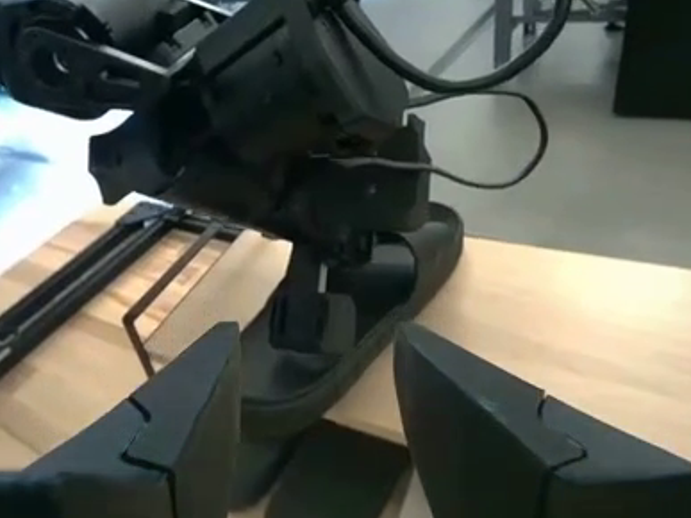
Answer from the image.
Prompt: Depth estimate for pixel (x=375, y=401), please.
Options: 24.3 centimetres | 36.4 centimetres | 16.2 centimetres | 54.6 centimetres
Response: 36.4 centimetres

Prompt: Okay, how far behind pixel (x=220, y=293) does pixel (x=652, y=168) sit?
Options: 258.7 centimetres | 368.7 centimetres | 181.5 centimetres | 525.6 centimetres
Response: 181.5 centimetres

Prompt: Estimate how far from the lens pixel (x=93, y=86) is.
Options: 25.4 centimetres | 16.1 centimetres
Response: 25.4 centimetres

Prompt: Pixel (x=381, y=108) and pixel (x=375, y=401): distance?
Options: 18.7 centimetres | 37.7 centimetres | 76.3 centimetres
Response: 18.7 centimetres

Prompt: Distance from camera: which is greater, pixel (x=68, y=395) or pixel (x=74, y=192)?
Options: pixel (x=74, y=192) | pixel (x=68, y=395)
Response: pixel (x=74, y=192)

